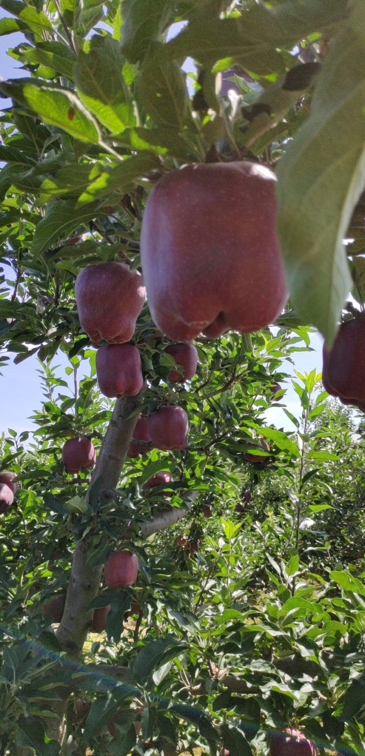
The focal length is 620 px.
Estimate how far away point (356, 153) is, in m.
0.22
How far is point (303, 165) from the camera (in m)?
0.22
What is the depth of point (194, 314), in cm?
35.0
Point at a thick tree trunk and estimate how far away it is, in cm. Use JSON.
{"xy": [81, 568], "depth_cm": 110.5}
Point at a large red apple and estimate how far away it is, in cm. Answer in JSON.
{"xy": [213, 250], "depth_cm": 33.4}
